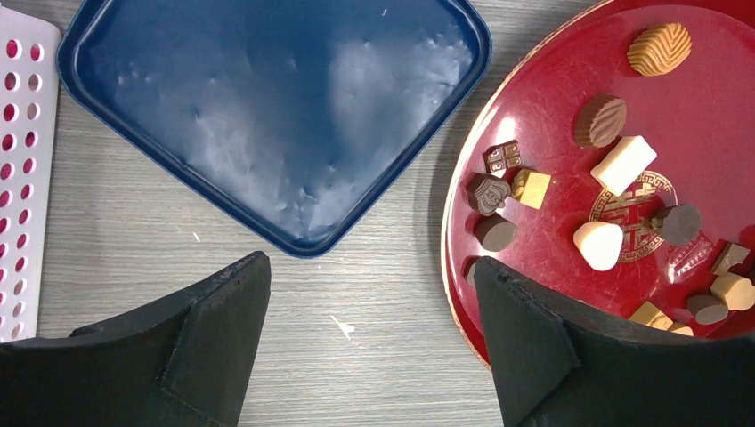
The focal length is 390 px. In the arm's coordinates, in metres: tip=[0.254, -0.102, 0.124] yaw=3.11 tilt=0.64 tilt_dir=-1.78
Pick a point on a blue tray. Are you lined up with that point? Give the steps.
Blue tray: at (267, 116)
Going straight down, the gripper lands at: (351, 203)
Error right in the picture: about -0.050 m
Error up in the picture: about 0.056 m
Picture right, in the arm's axes = (cos(yaw), sin(yaw)) = (cos(3.11), sin(3.11)) = (-1.000, 0.032)
Picture up, in the arm's axes = (-sin(yaw), cos(yaw)) = (-0.032, -1.000)
Move = error right * picture right + error up * picture up = -0.050 * (-1.000, 0.032) + 0.056 * (-0.032, -1.000) = (0.048, -0.058) m
Goal = tip + move = (0.254, -0.102) + (0.048, -0.058) = (0.302, -0.160) m
Distance to move = sqrt(0.048^2 + (-0.058)^2) = 0.075 m
Lined up (within 0.02 m)? 0.075 >= 0.02, so no
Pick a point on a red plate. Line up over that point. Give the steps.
Red plate: at (552, 98)
Going straight down, the gripper lands at: (351, 203)
Error right in the picture: about 0.131 m
Error up in the picture: about 0.067 m
Picture right, in the arm's axes = (cos(yaw), sin(yaw)) = (cos(3.11), sin(3.11)) = (-1.000, 0.032)
Picture up, in the arm's axes = (-sin(yaw), cos(yaw)) = (-0.032, -1.000)
Move = error right * picture right + error up * picture up = 0.131 * (-1.000, 0.032) + 0.067 * (-0.032, -1.000) = (-0.133, -0.063) m
Goal = tip + move = (0.254, -0.102) + (-0.133, -0.063) = (0.121, -0.165) m
Distance to move = sqrt((-0.133)^2 + (-0.063)^2) = 0.147 m
Lined up before moving (within 0.02 m)? 0.147 >= 0.02, so no
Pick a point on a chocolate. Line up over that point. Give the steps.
Chocolate: at (621, 165)
Going straight down, the gripper lands at: (351, 203)
Error right in the picture: about 0.175 m
Error up in the picture: about 0.026 m
Picture right, in the arm's axes = (cos(yaw), sin(yaw)) = (cos(3.11), sin(3.11)) = (-1.000, 0.032)
Picture up, in the arm's axes = (-sin(yaw), cos(yaw)) = (-0.032, -1.000)
Move = error right * picture right + error up * picture up = 0.175 * (-1.000, 0.032) + 0.026 * (-0.032, -1.000) = (-0.176, -0.020) m
Goal = tip + move = (0.254, -0.102) + (-0.176, -0.020) = (0.078, -0.122) m
Distance to move = sqrt((-0.176)^2 + (-0.020)^2) = 0.177 m
Lined up before moving (within 0.02 m)? 0.177 >= 0.02, so no
